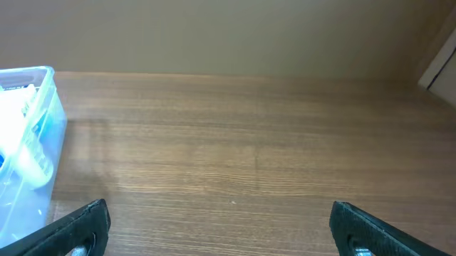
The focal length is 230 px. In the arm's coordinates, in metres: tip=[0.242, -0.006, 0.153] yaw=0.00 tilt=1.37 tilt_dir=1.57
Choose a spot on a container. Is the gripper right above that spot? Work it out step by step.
Container: pixel (32, 114)
Where the gripper would land: below the image
Offset right in the image ≈ -0.224 m
Offset up in the image ≈ 0.165 m
Image right, in the arm's axes = (cos(yaw), sin(yaw)) = (cos(0.00), sin(0.00)) = (1.000, 0.000)
Image up, in the arm's axes = (-sin(yaw), cos(yaw)) = (0.000, 1.000)
Move = offset right × image right + offset up × image up = -0.224 × (1.000, 0.000) + 0.165 × (0.000, 1.000) = (-0.224, 0.165) m
Goal = tip + move = (0.242, -0.006) + (-0.224, 0.165) = (0.018, 0.159) m
Distance to move = √((-0.224)² + 0.165²) = 0.278 m
Lined up (within 0.02 m)? 0.278 ≥ 0.02, so no
